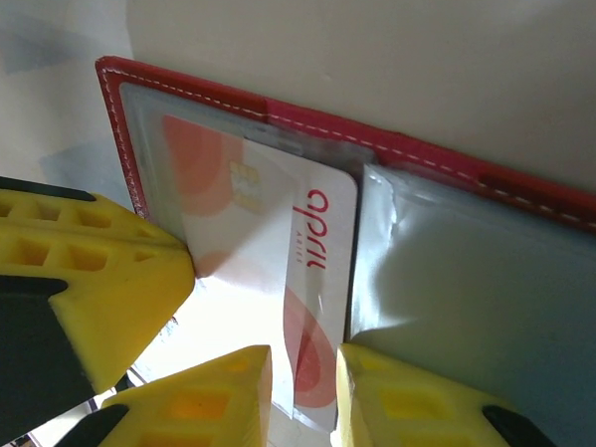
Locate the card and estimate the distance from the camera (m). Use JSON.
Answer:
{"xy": [273, 255], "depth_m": 0.094}

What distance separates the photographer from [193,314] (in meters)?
0.142

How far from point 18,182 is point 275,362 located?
0.094 meters

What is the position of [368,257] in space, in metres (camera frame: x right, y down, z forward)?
(0.014, 0.007, 0.077)

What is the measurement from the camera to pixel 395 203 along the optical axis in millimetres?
68

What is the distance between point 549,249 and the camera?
0.184 ft

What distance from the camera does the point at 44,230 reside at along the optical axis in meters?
0.100

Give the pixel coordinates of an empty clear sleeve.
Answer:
(481,274)

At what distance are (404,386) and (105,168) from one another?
13.3 centimetres

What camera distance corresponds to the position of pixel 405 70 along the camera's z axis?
0.061 meters

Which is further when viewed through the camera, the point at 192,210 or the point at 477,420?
the point at 192,210

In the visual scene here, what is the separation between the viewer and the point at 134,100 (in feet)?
0.337

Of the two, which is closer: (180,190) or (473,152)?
(473,152)

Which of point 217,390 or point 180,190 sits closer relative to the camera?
point 217,390

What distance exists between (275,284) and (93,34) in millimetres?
90

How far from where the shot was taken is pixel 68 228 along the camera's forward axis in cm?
10.4

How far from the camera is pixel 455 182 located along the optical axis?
0.204 ft

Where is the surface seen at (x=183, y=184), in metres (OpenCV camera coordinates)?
(-0.031, -0.010, 0.105)

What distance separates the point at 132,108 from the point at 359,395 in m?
0.090
